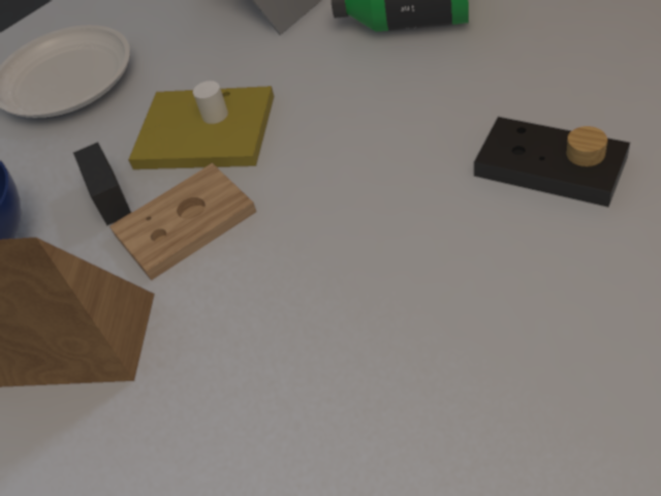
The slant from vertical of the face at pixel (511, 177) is 0 deg.
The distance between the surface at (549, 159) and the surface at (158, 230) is 30.4 cm.
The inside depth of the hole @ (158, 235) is 0.8 cm.
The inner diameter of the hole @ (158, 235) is 1.3 cm.
